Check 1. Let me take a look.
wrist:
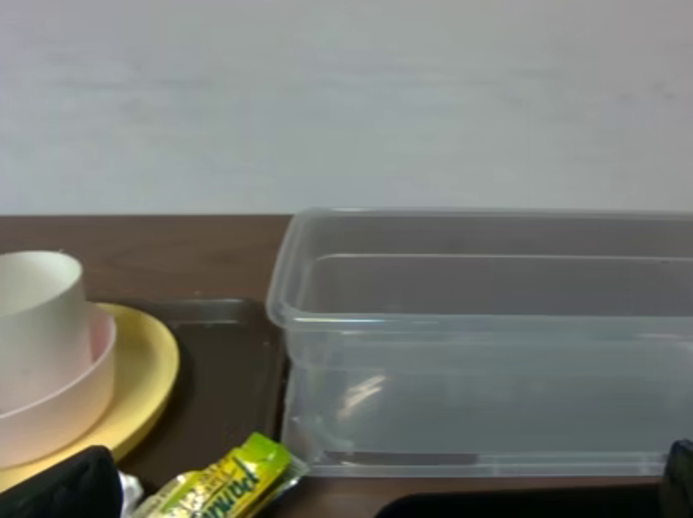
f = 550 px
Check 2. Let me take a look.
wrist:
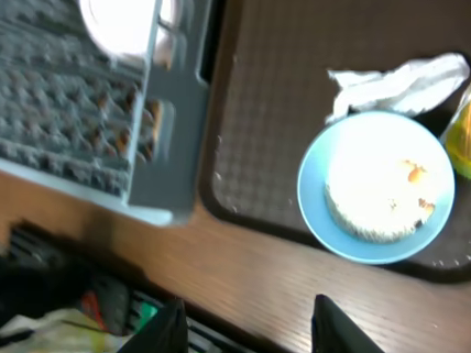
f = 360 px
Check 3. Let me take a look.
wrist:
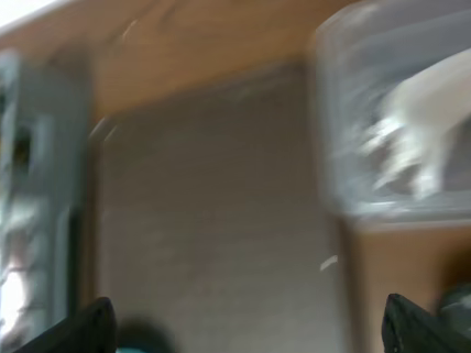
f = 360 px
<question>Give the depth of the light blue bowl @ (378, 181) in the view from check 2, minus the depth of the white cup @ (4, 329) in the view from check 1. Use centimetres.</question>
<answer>4.7 centimeters</answer>
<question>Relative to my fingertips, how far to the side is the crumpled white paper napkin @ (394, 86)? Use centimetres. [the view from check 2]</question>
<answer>12.9 centimeters to the right</answer>
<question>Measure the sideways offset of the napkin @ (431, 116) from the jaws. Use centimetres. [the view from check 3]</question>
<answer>14.3 centimeters to the right</answer>
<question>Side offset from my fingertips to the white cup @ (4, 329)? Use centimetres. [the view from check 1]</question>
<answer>18.8 centimeters to the left</answer>
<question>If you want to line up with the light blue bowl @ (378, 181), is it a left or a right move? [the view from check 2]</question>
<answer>right</answer>
